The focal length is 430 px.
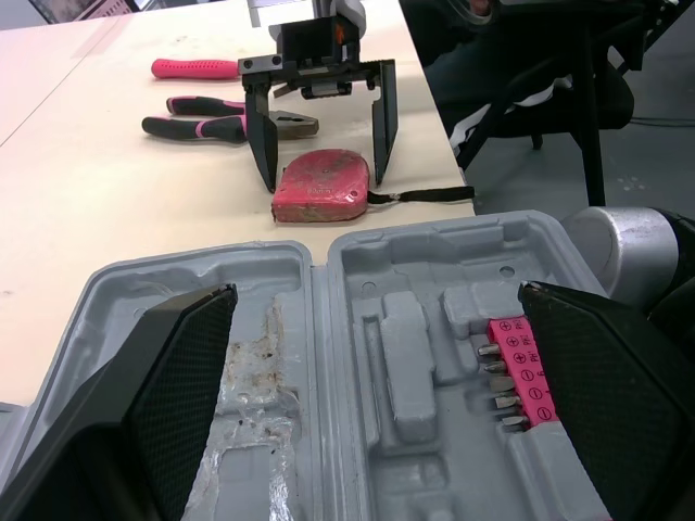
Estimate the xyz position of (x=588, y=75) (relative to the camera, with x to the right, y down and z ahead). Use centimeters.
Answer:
(46.5, -35.7, 80.0)

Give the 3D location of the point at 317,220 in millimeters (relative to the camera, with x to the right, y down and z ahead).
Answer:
(-18, -26, 274)

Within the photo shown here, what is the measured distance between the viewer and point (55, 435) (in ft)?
0.181

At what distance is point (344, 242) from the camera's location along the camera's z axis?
21.6 cm

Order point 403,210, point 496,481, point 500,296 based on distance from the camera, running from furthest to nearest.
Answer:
point 403,210 → point 500,296 → point 496,481

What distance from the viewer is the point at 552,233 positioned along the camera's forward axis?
21.3 centimetres

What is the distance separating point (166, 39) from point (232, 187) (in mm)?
354

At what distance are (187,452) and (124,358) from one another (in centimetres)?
2.0

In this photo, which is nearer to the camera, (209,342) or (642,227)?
(209,342)

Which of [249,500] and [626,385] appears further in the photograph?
[249,500]

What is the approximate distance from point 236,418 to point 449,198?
178mm

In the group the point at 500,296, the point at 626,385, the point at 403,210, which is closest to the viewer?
the point at 626,385

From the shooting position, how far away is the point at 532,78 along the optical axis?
79.5 centimetres

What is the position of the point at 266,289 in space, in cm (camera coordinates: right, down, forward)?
(-4.3, 1.5, 23.4)

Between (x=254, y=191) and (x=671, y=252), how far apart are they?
300mm

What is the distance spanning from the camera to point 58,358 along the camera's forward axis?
0.617ft

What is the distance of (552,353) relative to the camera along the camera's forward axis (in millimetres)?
89

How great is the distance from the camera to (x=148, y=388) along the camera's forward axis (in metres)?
0.060

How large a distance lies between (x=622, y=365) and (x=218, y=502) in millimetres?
150

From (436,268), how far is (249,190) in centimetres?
15.6

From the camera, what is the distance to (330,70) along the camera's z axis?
26.8cm

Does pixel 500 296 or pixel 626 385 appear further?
pixel 500 296

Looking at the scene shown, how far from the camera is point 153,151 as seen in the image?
361mm
